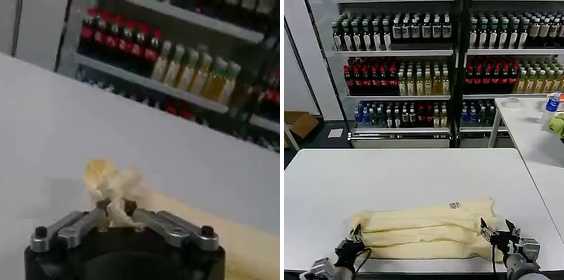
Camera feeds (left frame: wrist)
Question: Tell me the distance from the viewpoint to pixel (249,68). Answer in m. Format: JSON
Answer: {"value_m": 1.307}

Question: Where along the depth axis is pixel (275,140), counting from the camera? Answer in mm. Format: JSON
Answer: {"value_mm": 1577}

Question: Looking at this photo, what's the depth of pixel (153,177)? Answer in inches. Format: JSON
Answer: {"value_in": 13.6}

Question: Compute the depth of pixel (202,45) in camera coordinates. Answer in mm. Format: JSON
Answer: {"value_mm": 1569}

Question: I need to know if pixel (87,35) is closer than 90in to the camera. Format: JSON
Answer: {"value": true}

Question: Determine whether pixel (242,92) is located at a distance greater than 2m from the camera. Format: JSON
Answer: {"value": false}

